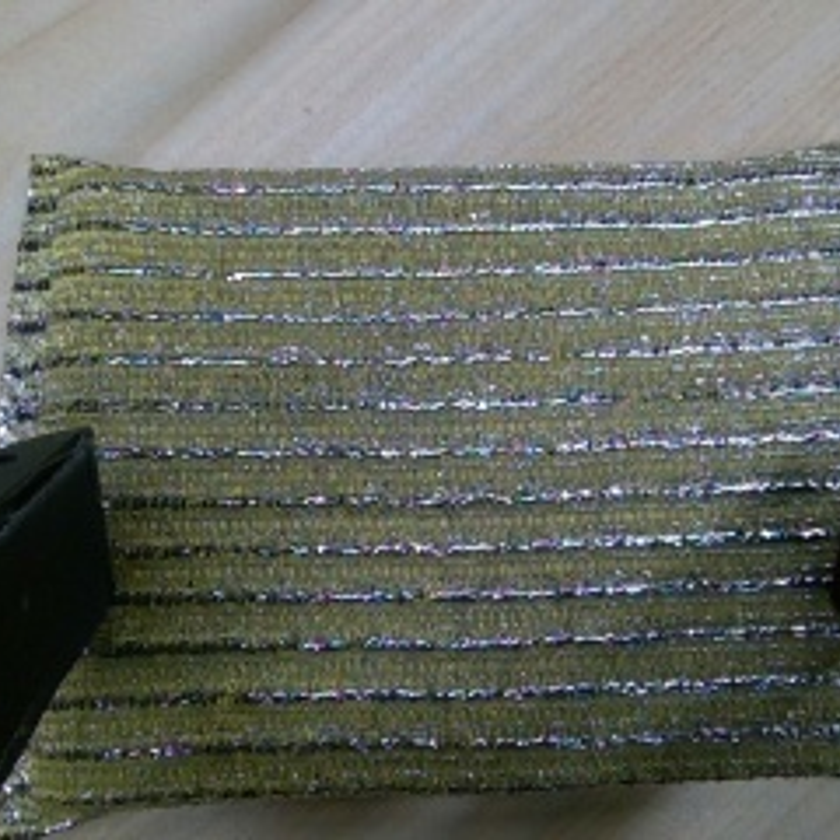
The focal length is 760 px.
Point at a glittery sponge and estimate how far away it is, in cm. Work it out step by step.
Position in the image: (460, 470)
Edges: (460, 171), (469, 790)
Size in pixels = √((469 − 460)² + (790 − 171)²) = 619 px
True size ≈ 9.0 cm
Distance from the camera = focal length × true size ÷ size in pixels = 760 × 9.0 ÷ 619 = 11.1 cm
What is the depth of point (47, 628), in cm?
7.6
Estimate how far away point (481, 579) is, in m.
0.10
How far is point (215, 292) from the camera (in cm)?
11.3
